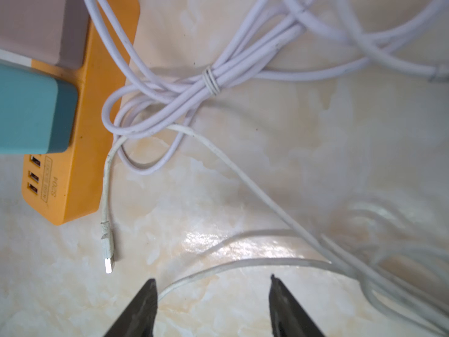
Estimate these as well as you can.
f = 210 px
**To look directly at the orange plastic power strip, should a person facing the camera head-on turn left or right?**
right

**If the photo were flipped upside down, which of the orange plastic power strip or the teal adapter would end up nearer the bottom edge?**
the teal adapter

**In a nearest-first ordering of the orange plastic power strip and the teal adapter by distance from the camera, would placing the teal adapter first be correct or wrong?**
correct

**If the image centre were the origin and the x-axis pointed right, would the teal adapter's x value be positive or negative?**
negative

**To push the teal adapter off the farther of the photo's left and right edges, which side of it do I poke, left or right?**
left

